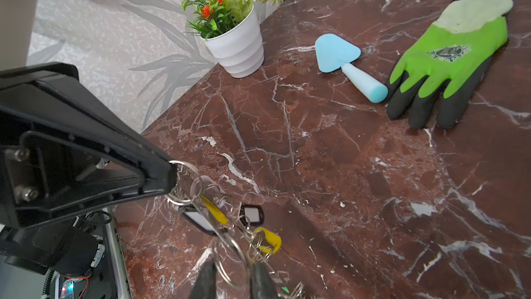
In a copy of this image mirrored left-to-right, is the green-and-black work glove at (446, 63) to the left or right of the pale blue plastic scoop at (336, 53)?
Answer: Left.
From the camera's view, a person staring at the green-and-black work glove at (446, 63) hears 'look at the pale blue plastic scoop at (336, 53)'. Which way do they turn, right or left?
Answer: Left.
